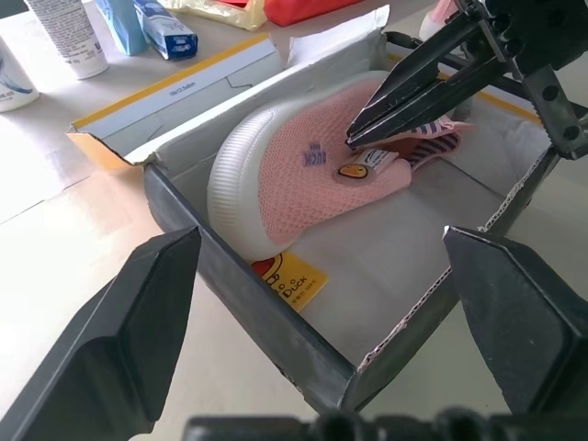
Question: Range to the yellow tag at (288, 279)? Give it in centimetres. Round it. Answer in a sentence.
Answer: The camera is separated from the yellow tag at (288, 279) by 20 cm.

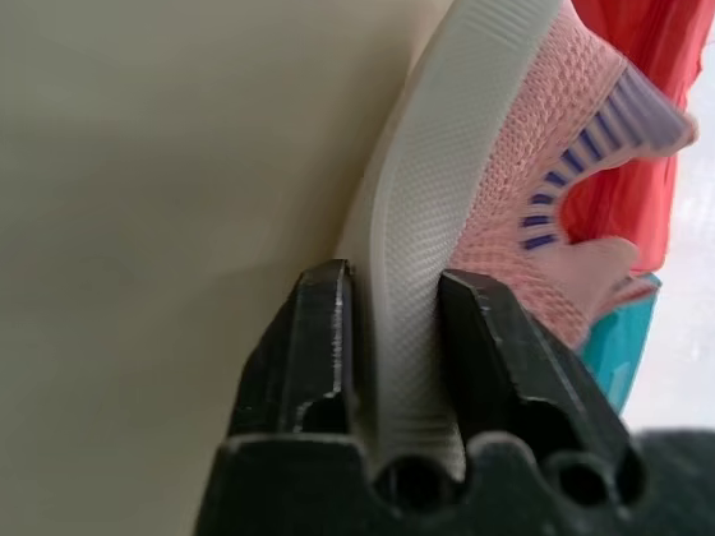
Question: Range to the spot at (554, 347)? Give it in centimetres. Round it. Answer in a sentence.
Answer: The camera is separated from the spot at (554, 347) by 7 cm.

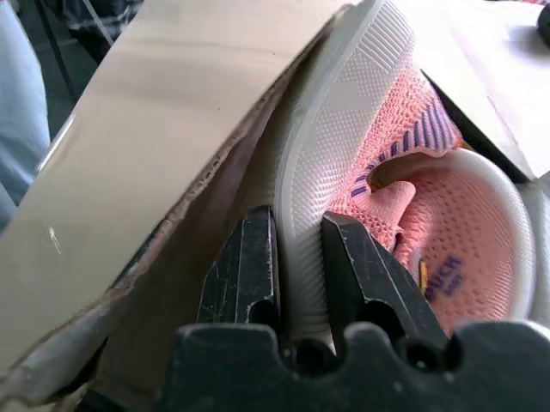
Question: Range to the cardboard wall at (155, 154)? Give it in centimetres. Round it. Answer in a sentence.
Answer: The camera is separated from the cardboard wall at (155, 154) by 22 cm.

